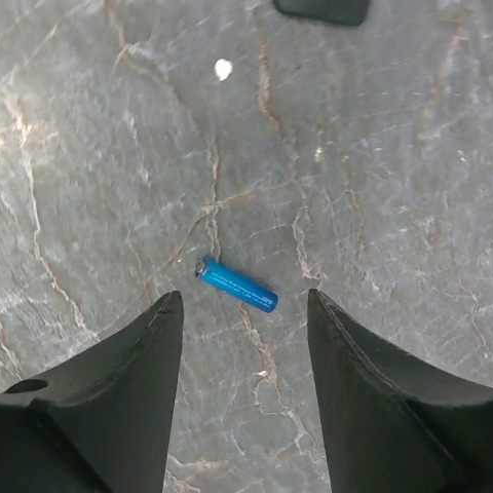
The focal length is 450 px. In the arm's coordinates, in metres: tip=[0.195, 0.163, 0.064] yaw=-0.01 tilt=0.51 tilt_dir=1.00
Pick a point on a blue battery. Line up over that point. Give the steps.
Blue battery: at (237, 285)
Spot straight below the gripper: (209, 233)
Gap right in the picture ≈ 0.010 m
Gap up in the picture ≈ -0.024 m
Picture right, in the arm's axes = (cos(yaw), sin(yaw)) = (cos(-0.01), sin(-0.01)) = (1.000, -0.010)
Picture up, in the arm's axes = (-sin(yaw), cos(yaw)) = (0.010, 1.000)
Move = gap right × picture right + gap up × picture up = 0.010 × (1.000, -0.010) + (-0.024) × (0.010, 1.000) = (0.010, -0.024) m
New position = tip + move = (0.195, 0.163) + (0.010, -0.024) = (0.205, 0.139) m
Distance to move = √(0.010² + (-0.024)²) = 0.026 m
Already lined up (within 0.02 m)? 0.026 ≥ 0.02, so no
